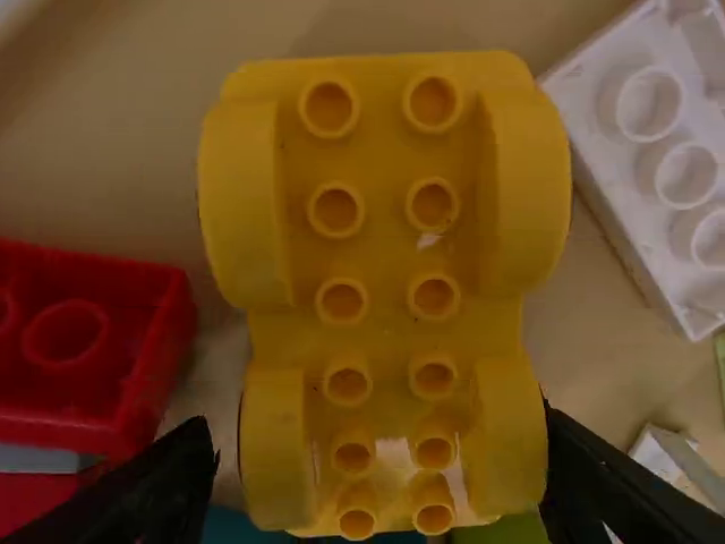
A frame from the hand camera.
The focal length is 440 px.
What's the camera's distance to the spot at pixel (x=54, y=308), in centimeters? 7.8 centimeters
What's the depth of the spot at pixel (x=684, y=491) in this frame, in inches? 4.8 inches
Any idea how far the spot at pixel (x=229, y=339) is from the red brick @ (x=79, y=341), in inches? 1.3 inches
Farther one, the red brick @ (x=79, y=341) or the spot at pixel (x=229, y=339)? the spot at pixel (x=229, y=339)
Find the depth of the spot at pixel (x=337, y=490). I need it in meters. 0.092 meters
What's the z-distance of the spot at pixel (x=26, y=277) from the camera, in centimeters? 8.3 centimeters
